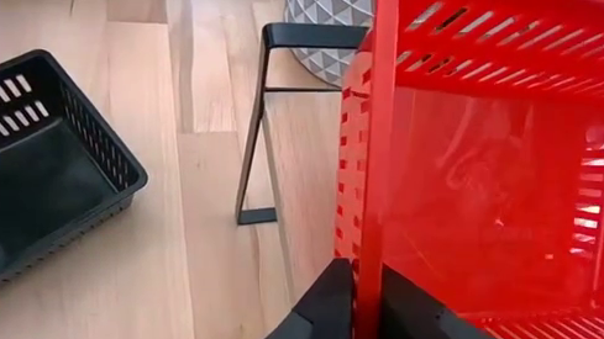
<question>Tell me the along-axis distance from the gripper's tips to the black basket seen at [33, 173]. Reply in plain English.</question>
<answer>17.2 centimeters in the pointing direction.</answer>
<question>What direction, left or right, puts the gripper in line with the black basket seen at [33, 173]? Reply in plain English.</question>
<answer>The black basket seen at [33, 173]? left.</answer>
